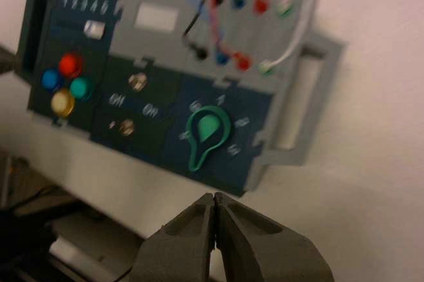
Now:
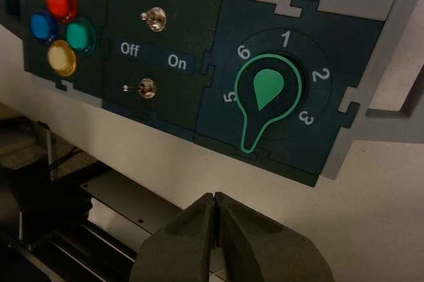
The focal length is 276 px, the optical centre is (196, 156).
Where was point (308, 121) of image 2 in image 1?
[233, 152]
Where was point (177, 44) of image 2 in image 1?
[150, 100]
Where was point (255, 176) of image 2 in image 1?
hidden
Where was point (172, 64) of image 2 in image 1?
[146, 112]
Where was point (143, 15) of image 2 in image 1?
[130, 79]
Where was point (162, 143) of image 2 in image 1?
[131, 177]
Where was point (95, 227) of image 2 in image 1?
[57, 258]
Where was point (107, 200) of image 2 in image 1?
[70, 237]
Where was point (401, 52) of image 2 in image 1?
[294, 116]
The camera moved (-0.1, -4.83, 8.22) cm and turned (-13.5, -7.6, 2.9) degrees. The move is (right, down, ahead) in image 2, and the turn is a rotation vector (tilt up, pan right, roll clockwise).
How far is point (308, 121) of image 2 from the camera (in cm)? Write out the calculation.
Same point in image 1: (233, 152)
Lens distortion: small
Without the rotation = (233, 152) rotated by (13.5, 7.6, -2.9) degrees = (271, 81)
Disparity in y = 81 − 121 = -40 px
Pixels from centre = 81 − 156 = -75 px
Depth = (focal length × move down − pixels from centre × move ahead) / disparity = (276 × (-4.83) − (-75) × 8.22) / (-40) = (-1333.08 − (-616.5)) / (-40) = -716.58 / (-40) = 17.9 cm
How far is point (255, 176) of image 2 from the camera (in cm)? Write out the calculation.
Same point in image 1: hidden, so can't triangulate
Depth by eye ≈ 30.4 cm
